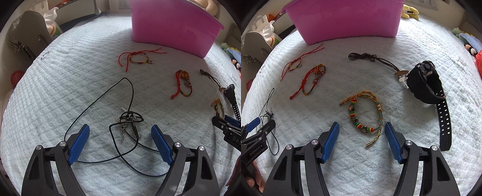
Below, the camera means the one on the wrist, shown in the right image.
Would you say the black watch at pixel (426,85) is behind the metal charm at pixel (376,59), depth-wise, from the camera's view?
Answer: no
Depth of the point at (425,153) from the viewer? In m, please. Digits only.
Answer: 0.06
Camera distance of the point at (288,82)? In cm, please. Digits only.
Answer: 17
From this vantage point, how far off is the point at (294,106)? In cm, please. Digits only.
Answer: 14
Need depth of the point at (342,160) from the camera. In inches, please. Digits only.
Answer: 4
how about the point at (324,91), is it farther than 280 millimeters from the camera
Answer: no
